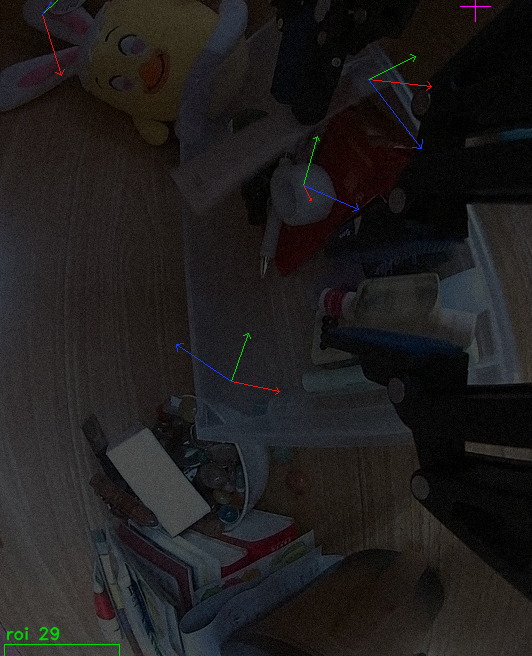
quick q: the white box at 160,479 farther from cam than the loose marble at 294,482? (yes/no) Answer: no
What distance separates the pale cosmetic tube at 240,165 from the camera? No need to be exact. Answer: 15 centimetres
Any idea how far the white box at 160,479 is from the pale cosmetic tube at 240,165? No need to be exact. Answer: 19 centimetres
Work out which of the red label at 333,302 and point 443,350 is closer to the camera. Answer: point 443,350
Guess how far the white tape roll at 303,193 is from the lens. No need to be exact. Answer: 18 centimetres
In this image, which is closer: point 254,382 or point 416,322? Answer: point 416,322
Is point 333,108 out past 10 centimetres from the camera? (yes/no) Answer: yes
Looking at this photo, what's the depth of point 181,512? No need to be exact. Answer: 18 centimetres
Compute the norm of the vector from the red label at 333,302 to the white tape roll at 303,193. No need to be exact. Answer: 7 centimetres
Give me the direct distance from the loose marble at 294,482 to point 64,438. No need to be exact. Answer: 18 centimetres
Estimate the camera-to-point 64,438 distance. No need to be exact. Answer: 21 centimetres
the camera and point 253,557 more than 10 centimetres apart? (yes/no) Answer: yes
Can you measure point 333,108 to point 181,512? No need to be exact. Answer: 27 centimetres
